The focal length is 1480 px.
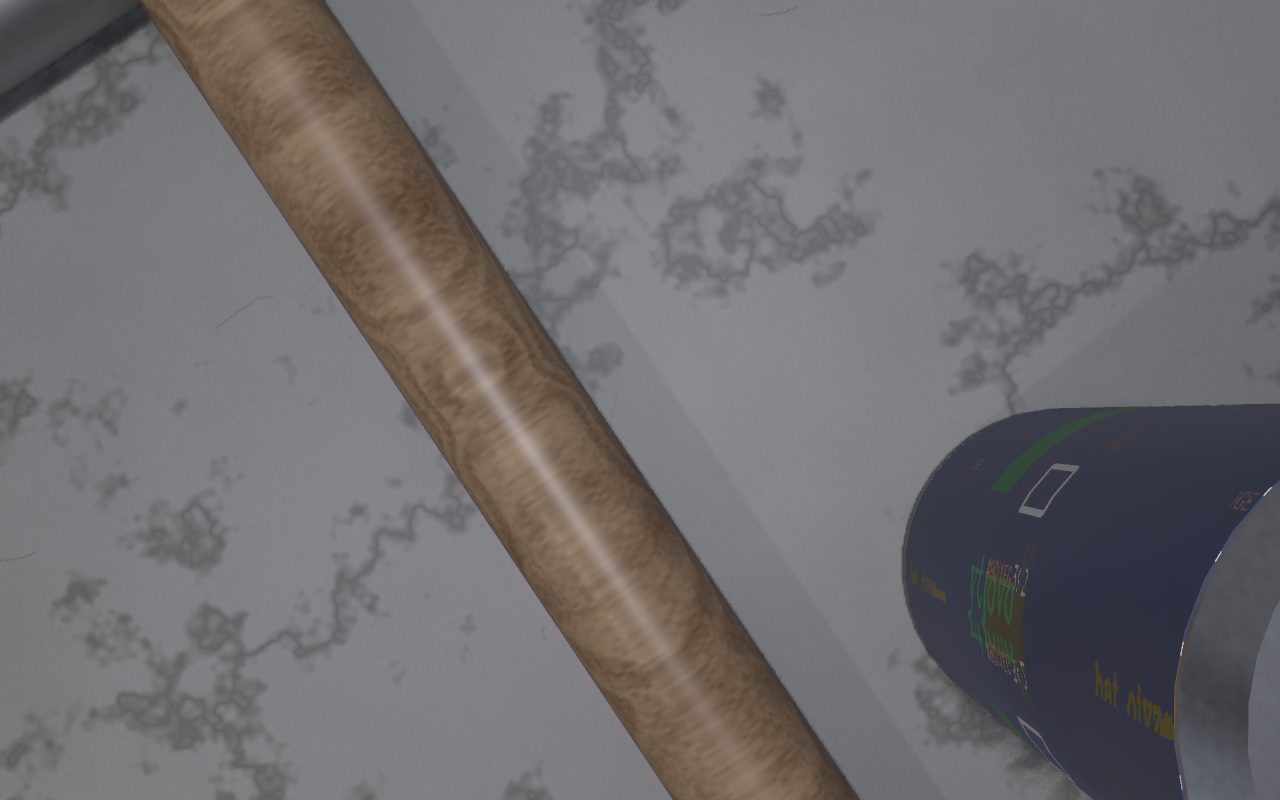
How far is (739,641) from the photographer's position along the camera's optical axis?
232 millimetres

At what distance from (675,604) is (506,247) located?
0.069 meters

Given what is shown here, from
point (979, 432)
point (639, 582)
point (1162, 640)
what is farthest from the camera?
point (979, 432)

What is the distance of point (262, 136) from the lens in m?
0.229

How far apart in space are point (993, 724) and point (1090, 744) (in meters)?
0.105

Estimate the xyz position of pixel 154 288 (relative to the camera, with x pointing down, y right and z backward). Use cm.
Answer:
(-1.9, -8.3, -25.2)

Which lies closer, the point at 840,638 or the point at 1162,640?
the point at 1162,640

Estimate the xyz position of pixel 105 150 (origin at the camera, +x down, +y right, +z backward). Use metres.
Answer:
(-0.043, -0.091, -0.252)

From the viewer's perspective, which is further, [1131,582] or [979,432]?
[979,432]

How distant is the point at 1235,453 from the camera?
0.138 meters

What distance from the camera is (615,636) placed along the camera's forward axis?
227 mm

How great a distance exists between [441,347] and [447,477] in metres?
0.033

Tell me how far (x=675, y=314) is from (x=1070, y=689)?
116 millimetres

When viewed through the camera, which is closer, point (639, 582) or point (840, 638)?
point (639, 582)

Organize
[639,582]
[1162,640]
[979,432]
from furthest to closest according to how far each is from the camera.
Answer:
[979,432]
[639,582]
[1162,640]

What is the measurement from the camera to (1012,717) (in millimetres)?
191

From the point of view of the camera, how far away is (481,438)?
0.746ft

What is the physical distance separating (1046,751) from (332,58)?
0.146 m

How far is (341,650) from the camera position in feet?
0.825

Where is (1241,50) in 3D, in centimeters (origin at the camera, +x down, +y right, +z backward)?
(-6.0, 10.3, -25.3)

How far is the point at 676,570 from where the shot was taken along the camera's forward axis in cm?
23.0

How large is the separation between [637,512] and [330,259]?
62 millimetres

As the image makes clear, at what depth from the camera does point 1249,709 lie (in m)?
0.118
